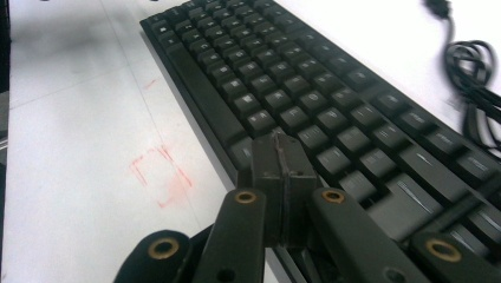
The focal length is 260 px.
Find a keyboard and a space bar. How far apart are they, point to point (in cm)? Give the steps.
Keyboard: at (266, 79), depth ≈ 18.5 cm
Space bar: at (225, 125), depth ≈ 16.7 cm
Difference across the image ≈ 4.4 cm
Depth difference = 18.5 - 16.7 = 1.8 cm
Total distance = √(difference across the image² + depth difference²) = √(4.4² + 1.8²) = 4.8 cm
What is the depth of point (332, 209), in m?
0.066
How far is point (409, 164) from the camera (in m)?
0.136
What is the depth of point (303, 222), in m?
0.079
